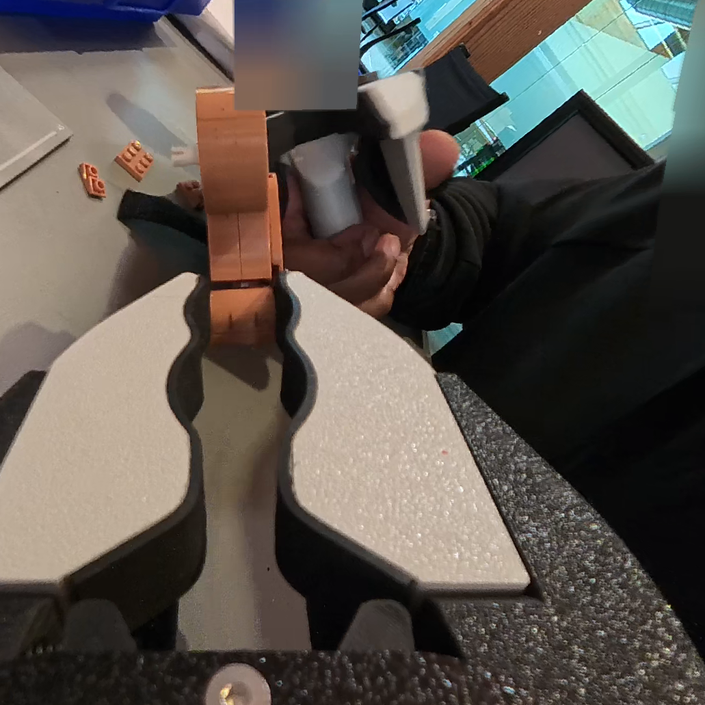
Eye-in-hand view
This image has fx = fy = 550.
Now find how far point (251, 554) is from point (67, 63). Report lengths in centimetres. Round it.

The real-world distance between point (67, 63) and point (251, 554) is approximately 26 cm.

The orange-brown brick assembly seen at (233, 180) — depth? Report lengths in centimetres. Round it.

From where the picture was taken, the orange-brown brick assembly seen at (233, 180) is about 13 cm away.

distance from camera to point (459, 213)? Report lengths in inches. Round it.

The depth of point (459, 213) is 16 in.

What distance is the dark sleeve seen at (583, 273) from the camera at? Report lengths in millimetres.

Looking through the camera, the dark sleeve seen at (583, 273) is about 387 mm away.

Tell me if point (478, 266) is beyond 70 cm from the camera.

no

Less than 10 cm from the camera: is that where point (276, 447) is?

no

